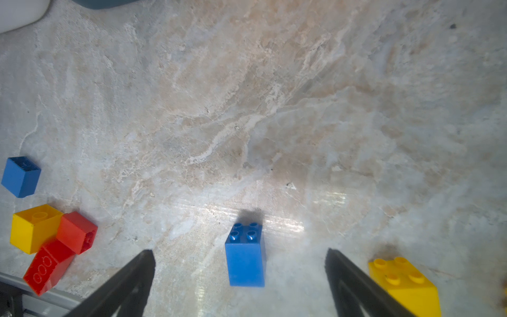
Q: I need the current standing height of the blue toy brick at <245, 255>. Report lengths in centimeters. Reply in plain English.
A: Its top is 3.1cm up.
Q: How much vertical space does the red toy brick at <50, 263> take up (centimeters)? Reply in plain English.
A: It's 2.3cm tall.
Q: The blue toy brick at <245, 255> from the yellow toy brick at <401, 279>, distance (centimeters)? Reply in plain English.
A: Looks like 12.4cm.
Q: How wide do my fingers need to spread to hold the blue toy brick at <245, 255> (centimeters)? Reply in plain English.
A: Looks like 3.5cm.
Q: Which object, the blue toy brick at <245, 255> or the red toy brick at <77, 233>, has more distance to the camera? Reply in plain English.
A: The red toy brick.
